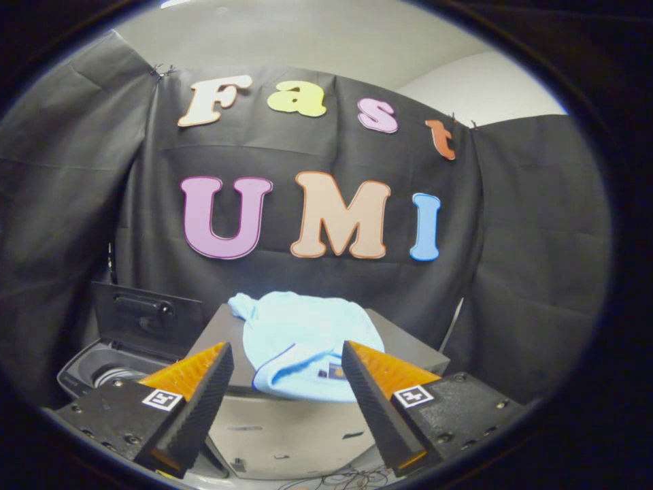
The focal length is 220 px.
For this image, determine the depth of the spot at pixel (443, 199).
about 0.842 metres
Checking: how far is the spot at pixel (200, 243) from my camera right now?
about 0.625 metres
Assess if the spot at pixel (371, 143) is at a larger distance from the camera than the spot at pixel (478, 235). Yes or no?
no
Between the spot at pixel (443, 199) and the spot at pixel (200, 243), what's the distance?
about 0.949 metres
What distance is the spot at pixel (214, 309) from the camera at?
about 0.640 metres
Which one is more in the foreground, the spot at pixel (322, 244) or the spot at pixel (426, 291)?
the spot at pixel (322, 244)
